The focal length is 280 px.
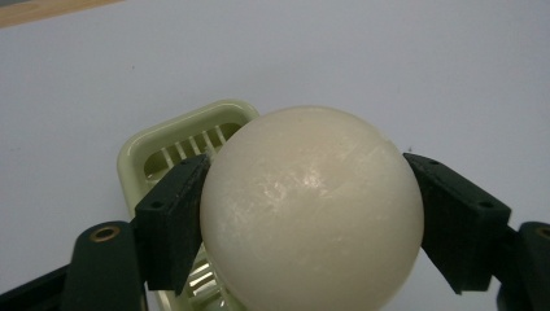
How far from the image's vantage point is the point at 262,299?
0.224 feet

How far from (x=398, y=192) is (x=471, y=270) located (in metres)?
0.025

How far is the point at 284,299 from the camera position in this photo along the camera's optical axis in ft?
0.219

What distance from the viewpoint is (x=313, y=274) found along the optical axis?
0.217 feet

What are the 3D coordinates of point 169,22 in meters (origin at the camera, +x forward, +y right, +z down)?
(0.251, -0.095, -0.119)

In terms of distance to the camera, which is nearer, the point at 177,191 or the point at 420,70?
the point at 177,191

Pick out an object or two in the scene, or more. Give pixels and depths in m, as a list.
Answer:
- cream-white egg-shaped ball (311, 214): 0.068 m
- pale green slotted holder (188, 138): 0.171 m

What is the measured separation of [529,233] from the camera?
0.063 metres

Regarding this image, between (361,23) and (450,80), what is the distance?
0.092 metres

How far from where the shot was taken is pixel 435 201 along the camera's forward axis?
79 millimetres

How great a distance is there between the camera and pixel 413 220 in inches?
2.97

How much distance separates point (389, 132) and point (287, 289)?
0.543ft

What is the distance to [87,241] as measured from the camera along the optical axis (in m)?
0.062

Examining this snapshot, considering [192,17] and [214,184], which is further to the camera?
[192,17]

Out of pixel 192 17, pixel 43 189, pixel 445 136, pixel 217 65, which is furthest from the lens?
pixel 192 17

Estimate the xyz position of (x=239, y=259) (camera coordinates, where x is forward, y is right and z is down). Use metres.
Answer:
(0.070, -0.009, 0.026)

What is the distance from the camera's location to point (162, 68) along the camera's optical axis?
0.226m
